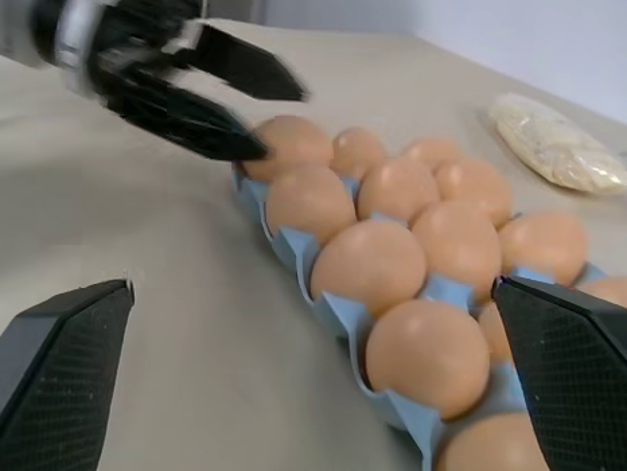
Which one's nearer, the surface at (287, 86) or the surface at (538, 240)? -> the surface at (538, 240)
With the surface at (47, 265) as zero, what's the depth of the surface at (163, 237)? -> 36 millimeters
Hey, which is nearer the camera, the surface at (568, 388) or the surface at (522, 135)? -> the surface at (568, 388)
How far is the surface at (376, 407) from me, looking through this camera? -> 194 millimeters
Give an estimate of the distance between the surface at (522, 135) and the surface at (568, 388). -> 452 millimeters
